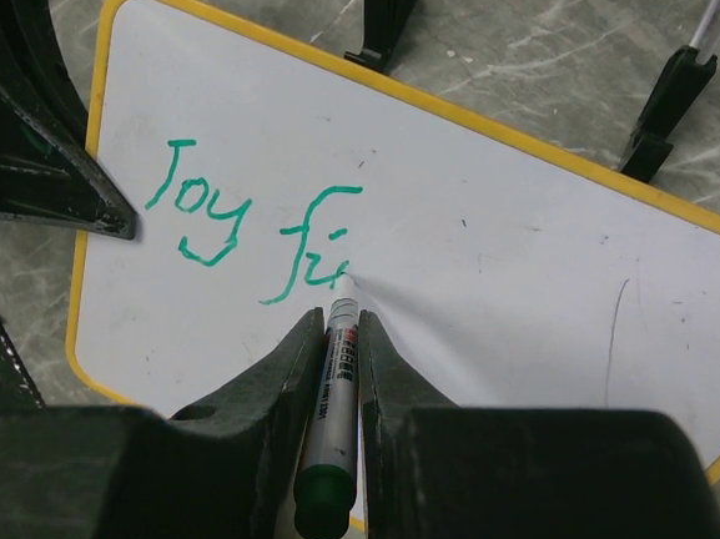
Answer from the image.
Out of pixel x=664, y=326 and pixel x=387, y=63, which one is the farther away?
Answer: Pixel x=387, y=63
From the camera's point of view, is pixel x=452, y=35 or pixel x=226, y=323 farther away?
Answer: Pixel x=452, y=35
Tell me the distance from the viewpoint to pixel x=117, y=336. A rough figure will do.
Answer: 25 centimetres
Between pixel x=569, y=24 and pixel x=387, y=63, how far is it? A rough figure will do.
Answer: 10 centimetres
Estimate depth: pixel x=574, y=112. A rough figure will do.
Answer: 26 centimetres
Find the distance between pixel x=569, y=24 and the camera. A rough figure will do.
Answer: 26 centimetres
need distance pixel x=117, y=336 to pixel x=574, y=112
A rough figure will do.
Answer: 26 centimetres
